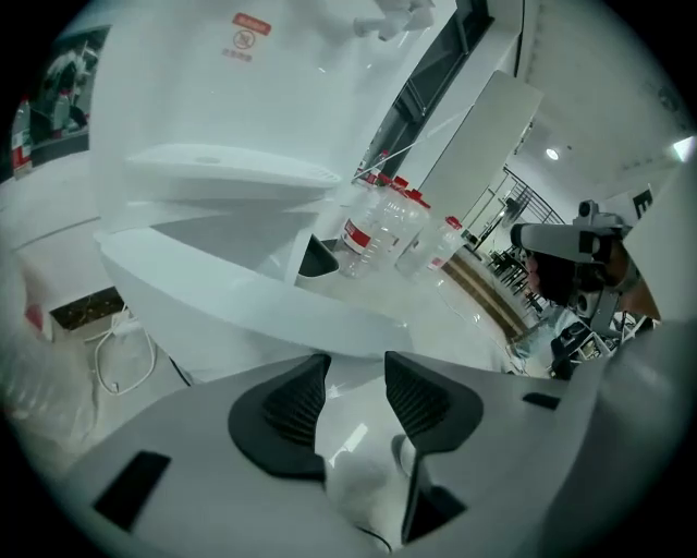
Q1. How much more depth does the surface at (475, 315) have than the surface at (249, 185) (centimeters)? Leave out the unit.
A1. 110.7

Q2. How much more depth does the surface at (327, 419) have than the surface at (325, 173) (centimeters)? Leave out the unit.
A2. 14.4

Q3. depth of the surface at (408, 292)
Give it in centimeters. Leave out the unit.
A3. 97.7

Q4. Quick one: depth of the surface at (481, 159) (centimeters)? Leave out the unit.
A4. 81.2

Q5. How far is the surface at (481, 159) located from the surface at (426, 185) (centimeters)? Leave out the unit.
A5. 45.5

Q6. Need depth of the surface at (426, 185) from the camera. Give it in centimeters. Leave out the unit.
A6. 110.0

